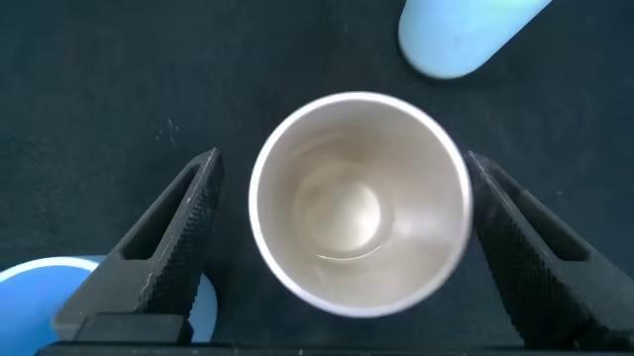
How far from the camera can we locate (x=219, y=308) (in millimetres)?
202

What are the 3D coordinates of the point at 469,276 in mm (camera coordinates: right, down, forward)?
(101, 63, 202)

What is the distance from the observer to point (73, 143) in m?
0.225

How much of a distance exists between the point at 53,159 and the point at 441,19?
266mm

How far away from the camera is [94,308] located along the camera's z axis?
70mm

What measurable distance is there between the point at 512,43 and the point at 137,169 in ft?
0.926

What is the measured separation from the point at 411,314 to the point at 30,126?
29.3 centimetres

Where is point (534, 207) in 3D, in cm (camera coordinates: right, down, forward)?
(6.8, 0.9, 9.6)

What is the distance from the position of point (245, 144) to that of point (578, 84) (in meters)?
0.238

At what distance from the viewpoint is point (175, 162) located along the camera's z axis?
0.220 m

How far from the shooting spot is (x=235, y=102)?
0.742 ft

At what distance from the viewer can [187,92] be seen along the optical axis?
0.750 ft

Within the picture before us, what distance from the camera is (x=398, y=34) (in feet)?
0.764

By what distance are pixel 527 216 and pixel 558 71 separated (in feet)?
0.624

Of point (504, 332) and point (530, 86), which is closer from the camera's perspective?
point (504, 332)

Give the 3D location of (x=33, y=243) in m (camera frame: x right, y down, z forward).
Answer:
(-0.186, 0.045, 0.212)

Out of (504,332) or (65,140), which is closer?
(504,332)

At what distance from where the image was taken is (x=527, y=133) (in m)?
0.218

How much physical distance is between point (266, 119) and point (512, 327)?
0.680 feet

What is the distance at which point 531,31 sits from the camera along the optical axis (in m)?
0.232
